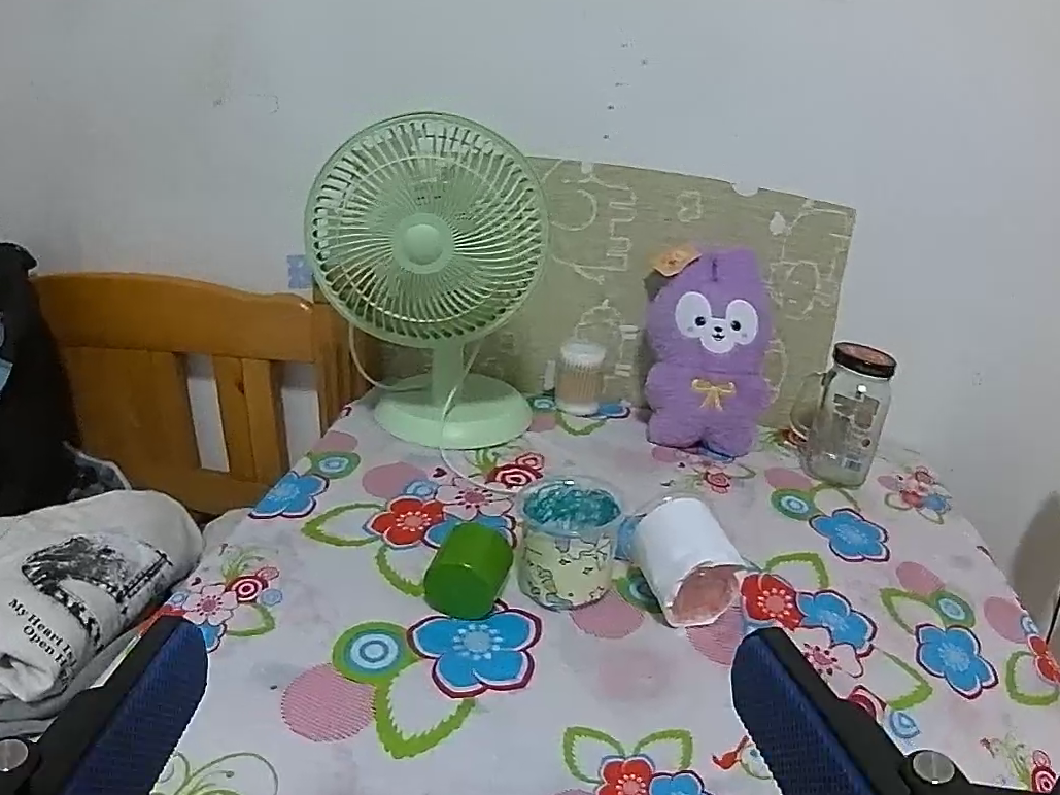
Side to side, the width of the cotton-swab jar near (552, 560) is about 2.5in.
